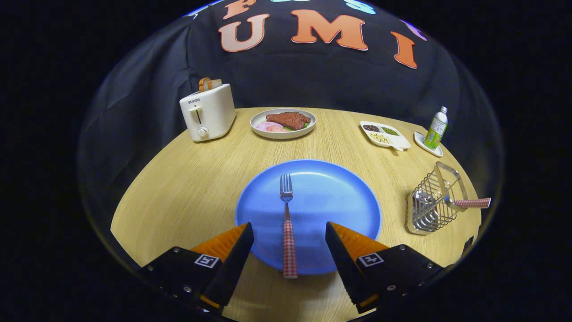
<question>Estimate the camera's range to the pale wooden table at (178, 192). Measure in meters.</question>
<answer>The depth is 0.220 m.</answer>
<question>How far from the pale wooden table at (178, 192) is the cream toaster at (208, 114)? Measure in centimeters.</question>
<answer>Approximately 23.7 cm.</answer>
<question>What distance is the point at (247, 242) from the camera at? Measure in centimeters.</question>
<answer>About 12.1 cm from the camera.</answer>
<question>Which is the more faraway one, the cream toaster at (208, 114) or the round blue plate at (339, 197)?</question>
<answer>Looks like the cream toaster.</answer>
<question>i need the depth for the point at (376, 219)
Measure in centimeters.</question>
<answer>Approximately 16.0 cm.</answer>
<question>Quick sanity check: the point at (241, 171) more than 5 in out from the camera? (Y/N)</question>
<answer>Y</answer>
